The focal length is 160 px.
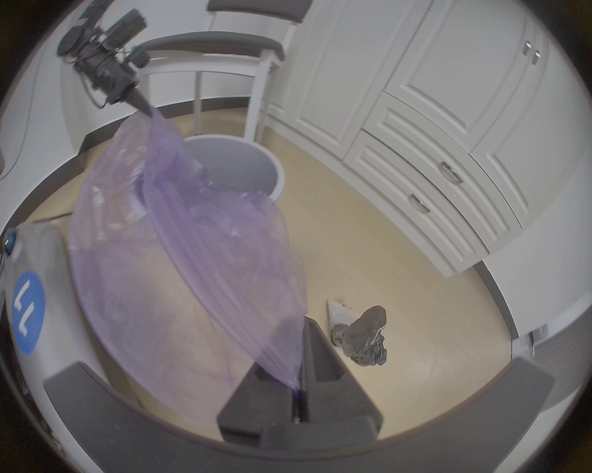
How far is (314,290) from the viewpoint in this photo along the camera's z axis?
1.326 feet

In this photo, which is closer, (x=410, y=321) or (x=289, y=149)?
(x=410, y=321)

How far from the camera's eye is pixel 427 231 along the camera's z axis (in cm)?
59.4

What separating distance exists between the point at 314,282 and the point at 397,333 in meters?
0.32

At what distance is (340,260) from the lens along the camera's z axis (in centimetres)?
48.6

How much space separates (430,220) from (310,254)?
22.09 inches

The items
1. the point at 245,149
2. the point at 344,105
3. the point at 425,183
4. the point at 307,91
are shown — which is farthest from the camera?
the point at 307,91

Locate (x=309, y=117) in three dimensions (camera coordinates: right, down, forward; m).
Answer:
(0.068, -0.615, 0.704)

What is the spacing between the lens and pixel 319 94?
1.971ft

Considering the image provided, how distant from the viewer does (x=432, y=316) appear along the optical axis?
46.8 cm

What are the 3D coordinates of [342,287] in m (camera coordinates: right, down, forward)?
(0.131, 0.143, 0.433)

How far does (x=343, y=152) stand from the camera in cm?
69.9

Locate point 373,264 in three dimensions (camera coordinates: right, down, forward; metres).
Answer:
(0.267, 0.094, 0.519)

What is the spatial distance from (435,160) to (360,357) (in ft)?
2.22

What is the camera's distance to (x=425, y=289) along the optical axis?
535 millimetres

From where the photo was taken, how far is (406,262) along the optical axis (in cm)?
58.2

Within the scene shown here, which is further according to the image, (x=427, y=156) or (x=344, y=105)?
(x=344, y=105)

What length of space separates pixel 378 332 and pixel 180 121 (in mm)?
1297

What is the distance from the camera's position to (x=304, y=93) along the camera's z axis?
0.64 metres

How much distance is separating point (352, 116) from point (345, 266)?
62.6cm

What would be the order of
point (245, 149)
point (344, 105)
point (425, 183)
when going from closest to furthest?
point (245, 149) < point (425, 183) < point (344, 105)

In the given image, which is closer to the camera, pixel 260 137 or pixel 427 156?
pixel 427 156

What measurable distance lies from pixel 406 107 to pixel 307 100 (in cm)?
47.5
